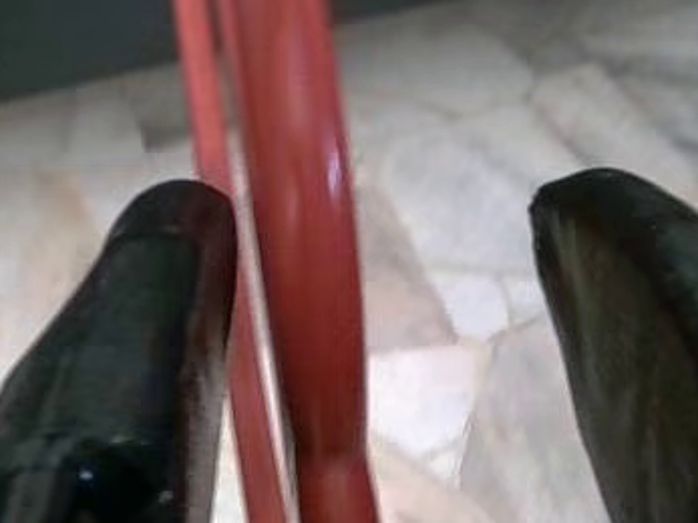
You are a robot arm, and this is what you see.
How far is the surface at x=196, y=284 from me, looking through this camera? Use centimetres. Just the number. 7.8
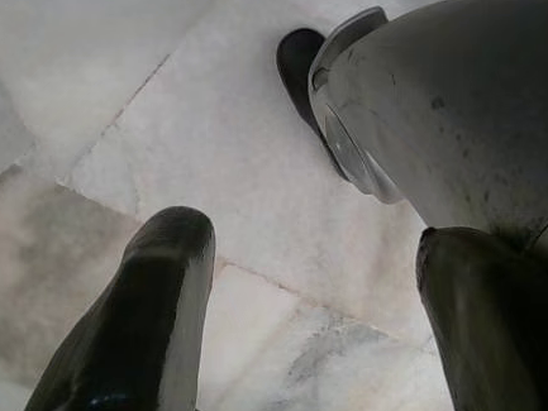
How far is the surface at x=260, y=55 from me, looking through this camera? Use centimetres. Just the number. 59.5
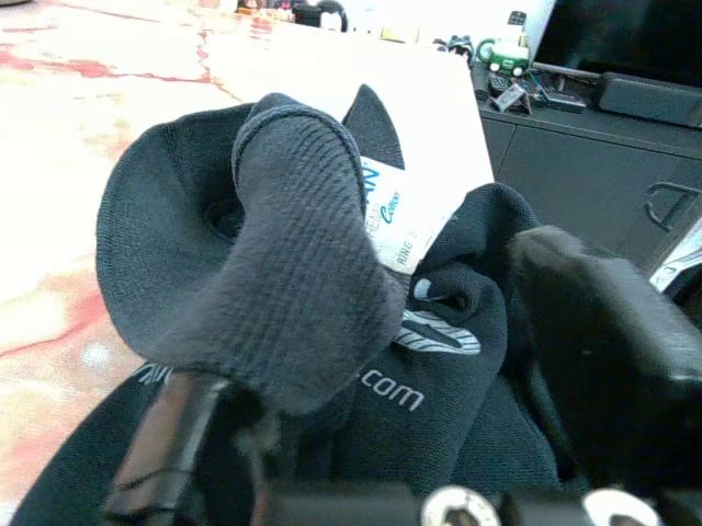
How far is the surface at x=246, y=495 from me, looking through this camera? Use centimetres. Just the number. 6.8
